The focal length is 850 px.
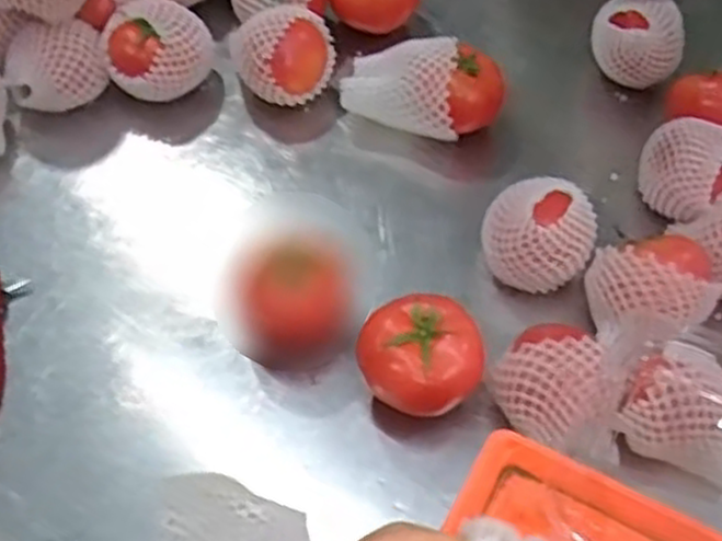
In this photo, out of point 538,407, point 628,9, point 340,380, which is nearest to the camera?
point 538,407

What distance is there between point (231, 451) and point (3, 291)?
0.226m

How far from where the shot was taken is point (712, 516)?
1.881 ft

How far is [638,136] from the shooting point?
763 mm

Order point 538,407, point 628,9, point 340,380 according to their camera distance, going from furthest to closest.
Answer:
1. point 628,9
2. point 340,380
3. point 538,407

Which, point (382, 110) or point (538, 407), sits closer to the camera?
point (538, 407)

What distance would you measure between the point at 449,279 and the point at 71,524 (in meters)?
0.329

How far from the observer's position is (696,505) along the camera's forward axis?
578mm

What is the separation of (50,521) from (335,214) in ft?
1.047

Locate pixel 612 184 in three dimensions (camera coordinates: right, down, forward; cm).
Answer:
(22.1, -7.5, 73.6)

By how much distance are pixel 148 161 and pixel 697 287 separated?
46.9cm

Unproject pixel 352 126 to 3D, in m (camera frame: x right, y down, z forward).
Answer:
(-0.008, -0.132, 0.779)

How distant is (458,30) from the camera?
0.870 metres

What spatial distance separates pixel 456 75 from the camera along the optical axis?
72.1 cm

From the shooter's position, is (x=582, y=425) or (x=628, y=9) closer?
(x=582, y=425)

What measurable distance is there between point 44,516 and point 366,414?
0.227 metres

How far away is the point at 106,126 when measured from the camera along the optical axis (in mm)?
777

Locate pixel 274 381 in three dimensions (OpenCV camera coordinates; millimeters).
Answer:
(-64, 83, 635)

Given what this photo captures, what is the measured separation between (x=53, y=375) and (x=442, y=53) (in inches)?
15.95

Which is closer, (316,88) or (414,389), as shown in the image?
(414,389)

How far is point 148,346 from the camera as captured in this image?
0.647 meters

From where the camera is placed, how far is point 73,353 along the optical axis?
2.120 ft

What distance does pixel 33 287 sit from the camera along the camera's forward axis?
2.213 feet
